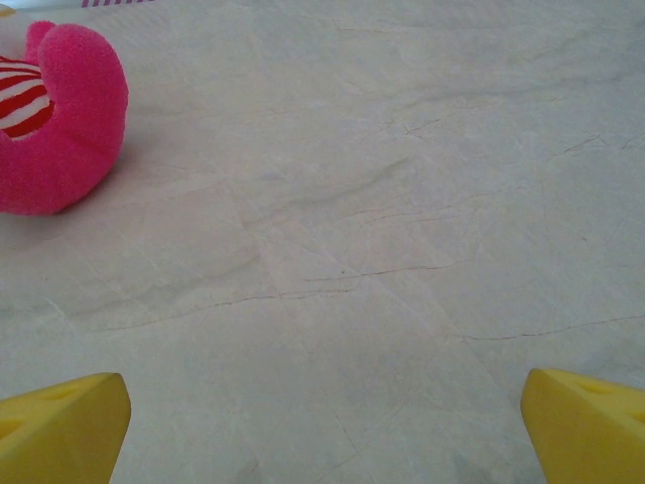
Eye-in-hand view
point (638, 114) depth from viewpoint (inches): 8.5
point (517, 411) depth from viewpoint (inches): 5.3
point (483, 22) depth from viewpoint (inches): 11.4
